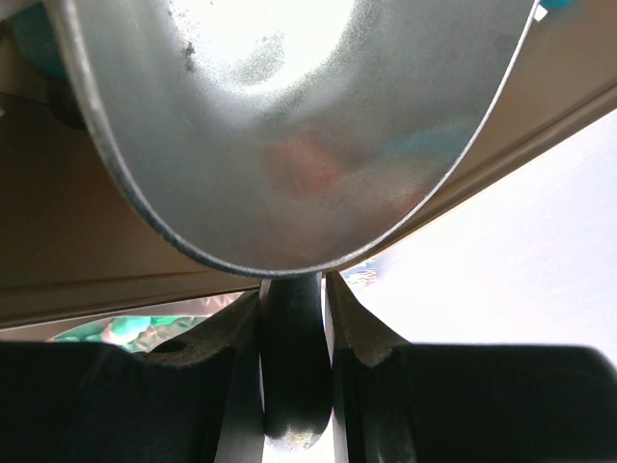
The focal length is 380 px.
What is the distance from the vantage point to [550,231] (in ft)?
1.372

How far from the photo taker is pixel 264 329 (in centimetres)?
8.6

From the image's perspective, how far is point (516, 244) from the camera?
44.9 cm

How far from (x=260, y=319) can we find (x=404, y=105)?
6.4 cm

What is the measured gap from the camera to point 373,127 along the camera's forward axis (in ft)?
0.308

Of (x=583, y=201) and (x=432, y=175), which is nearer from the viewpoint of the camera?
(x=432, y=175)

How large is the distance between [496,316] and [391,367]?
50.4 cm

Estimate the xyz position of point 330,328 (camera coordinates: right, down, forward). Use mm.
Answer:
(3, 22, 86)

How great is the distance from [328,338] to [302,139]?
0.158ft

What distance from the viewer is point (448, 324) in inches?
20.82

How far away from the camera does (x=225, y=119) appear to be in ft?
0.281

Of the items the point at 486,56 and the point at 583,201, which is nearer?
the point at 486,56

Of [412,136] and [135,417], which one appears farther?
[412,136]

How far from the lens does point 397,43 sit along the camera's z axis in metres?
0.090

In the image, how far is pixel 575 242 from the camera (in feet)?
1.321

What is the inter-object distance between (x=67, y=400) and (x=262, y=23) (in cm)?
8.0

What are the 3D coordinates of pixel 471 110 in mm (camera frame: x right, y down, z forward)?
(35, -27, 86)

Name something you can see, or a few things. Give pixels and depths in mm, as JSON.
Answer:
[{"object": "metal scoop", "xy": [289, 125], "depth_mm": 95}]
